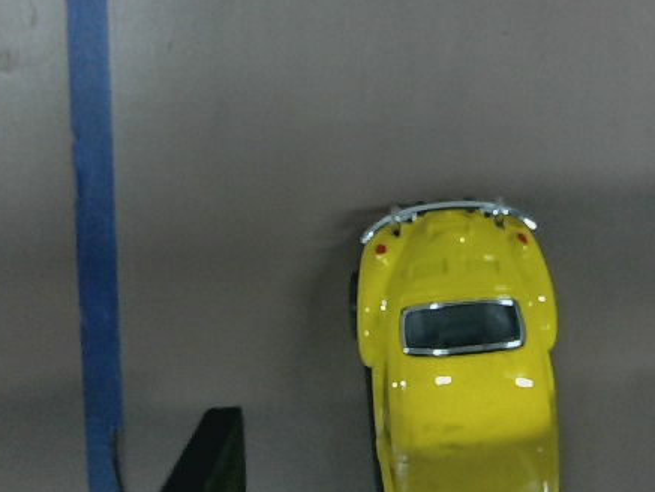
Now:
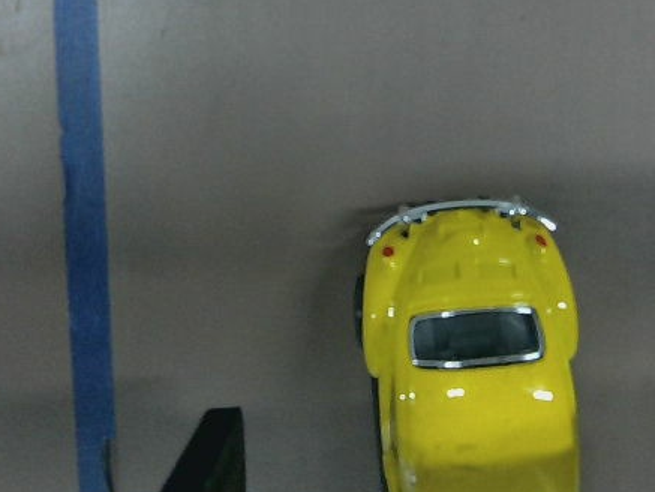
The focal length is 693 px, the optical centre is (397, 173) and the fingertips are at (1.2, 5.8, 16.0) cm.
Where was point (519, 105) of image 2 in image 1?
[503, 114]
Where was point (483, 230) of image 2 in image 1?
[469, 229]
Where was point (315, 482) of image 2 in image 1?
[312, 468]
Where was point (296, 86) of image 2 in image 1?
[294, 96]
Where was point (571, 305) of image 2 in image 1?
[551, 298]
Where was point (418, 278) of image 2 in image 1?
[409, 273]
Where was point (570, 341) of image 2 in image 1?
[549, 331]
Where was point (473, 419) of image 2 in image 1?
[459, 403]
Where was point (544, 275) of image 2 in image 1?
[526, 270]
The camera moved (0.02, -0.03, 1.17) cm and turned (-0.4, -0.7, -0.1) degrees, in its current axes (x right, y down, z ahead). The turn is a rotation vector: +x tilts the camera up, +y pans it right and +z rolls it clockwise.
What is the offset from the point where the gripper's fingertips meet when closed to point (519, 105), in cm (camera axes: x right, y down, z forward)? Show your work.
In image 1: (503, 114)
Lens distortion: small
Corrected for the turn = (503, 114) rotated by (0.4, 0.7, 0.1) degrees = (512, 109)
Disparity in x = 512 - 519 = -7 px, too small to triangulate
Estimated depth ≈ 16.3 cm
Right of the camera = (x - centre x) · depth / focal length = (519 - 397) · 16.3 / 693 = 2.9 cm
Down from the camera = (y - centre y) · depth / focal length = (105 - 173) · 16.3 / 693 = -1.6 cm
Offset = (right, down, depth) - fingertips = (2.9, -1.6, 16.3) - (1.2, 5.8, 16.0) = (1.7, -7.4, 0.3) cm
Between the fingers? no
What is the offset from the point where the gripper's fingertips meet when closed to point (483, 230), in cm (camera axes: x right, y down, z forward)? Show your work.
In image 1: (469, 229)
Lens distortion: small
Corrected for the turn = (469, 229) rotated by (0.4, 0.7, 0.1) degrees = (477, 224)
Disparity in x = 477 - 483 = -6 px, too small to triangulate
Estimated depth ≈ 14.8 cm
Right of the camera = (x - centre x) · depth / focal length = (483 - 397) · 14.8 / 693 = 1.8 cm
Down from the camera = (y - centre y) · depth / focal length = (230 - 173) · 14.8 / 693 = 1.2 cm
Offset = (right, down, depth) - fingertips = (1.8, 1.2, 14.8) - (1.2, 5.8, 16.0) = (0.6, -4.6, -1.2) cm
Between the fingers? no
